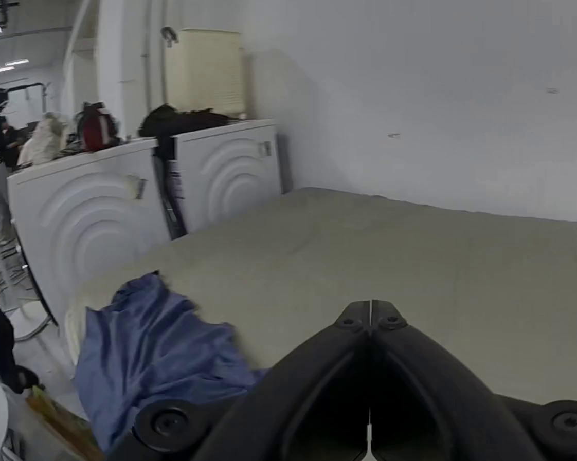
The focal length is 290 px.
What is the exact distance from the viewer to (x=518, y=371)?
31.8cm

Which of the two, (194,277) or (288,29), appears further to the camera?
(288,29)

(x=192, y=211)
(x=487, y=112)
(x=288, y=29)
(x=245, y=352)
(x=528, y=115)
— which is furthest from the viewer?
(x=288, y=29)

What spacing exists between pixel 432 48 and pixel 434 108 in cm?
22.6

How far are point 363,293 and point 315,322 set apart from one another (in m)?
0.125

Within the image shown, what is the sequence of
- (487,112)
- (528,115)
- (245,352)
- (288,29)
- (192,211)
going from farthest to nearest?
(288,29), (192,211), (487,112), (528,115), (245,352)

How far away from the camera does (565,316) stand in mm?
358

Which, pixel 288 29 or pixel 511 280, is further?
pixel 288 29

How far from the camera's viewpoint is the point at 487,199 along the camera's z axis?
2.848ft

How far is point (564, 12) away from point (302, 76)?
1158 millimetres

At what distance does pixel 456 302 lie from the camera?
0.498 m

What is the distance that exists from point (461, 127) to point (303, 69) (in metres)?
0.798

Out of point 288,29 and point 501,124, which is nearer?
point 501,124

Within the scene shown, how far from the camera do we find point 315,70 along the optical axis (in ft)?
3.967

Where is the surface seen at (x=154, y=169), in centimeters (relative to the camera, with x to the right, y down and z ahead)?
(-46.4, -18.3, 93.1)

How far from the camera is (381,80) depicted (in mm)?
998

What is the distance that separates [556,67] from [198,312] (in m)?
1.212

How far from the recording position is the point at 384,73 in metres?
0.976

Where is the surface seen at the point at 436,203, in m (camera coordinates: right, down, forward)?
(0.568, -0.096, 1.024)

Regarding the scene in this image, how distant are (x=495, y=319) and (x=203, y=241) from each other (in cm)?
81.9

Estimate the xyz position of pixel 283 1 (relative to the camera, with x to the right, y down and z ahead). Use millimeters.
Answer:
(-101, -1139, 1185)

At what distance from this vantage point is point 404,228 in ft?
2.728

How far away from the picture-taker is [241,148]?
109.4cm
